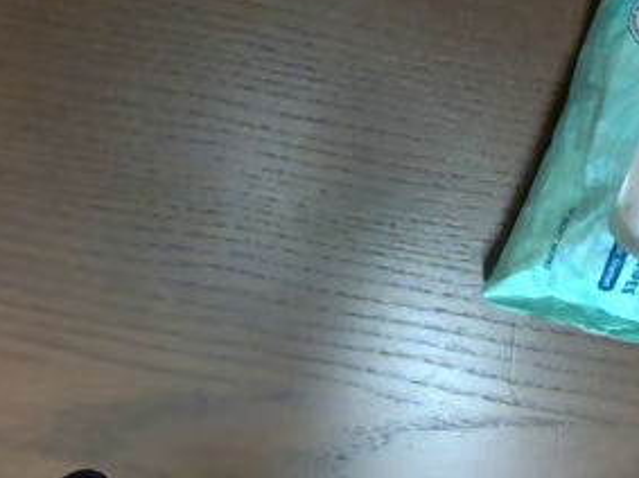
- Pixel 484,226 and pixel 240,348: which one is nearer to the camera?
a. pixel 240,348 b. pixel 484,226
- b
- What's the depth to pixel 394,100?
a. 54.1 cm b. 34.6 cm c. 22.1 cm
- c
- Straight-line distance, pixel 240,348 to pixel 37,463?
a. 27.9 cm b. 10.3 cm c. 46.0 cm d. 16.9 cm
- b
